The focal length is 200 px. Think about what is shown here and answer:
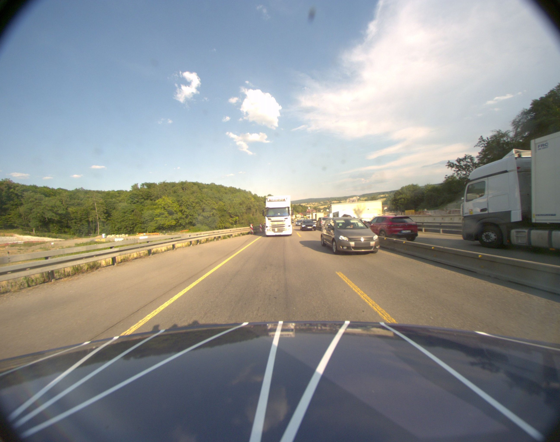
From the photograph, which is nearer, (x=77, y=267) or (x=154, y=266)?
(x=77, y=267)

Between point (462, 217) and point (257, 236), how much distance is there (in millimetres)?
15559

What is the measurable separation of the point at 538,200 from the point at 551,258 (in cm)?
207

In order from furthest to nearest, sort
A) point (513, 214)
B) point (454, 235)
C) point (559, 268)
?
point (454, 235) → point (513, 214) → point (559, 268)

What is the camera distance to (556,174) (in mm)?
6218

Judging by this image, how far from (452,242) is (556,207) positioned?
17.1ft

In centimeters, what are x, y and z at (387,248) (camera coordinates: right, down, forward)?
(501, 117, 925)

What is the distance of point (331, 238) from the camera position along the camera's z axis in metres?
8.85

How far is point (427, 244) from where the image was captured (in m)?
10.8

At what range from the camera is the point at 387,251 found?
9.14m

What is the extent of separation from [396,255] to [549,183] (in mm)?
5044

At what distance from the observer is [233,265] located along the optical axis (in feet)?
24.1

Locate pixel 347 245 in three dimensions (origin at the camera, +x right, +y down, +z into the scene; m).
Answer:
(2.85, 0.96, 8.39)

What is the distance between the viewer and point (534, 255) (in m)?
7.26

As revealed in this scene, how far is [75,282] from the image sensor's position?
5851 millimetres

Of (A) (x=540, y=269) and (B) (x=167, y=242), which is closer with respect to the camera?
(A) (x=540, y=269)

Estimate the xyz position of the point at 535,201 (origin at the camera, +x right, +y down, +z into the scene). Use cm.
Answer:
(872, -75, 675)

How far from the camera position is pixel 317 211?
62.5 m

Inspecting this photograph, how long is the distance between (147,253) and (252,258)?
17.7 feet

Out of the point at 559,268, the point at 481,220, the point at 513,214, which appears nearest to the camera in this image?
the point at 559,268

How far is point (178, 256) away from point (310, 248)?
266 inches

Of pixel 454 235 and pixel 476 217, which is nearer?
pixel 476 217

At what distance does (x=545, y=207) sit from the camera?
6.51 m
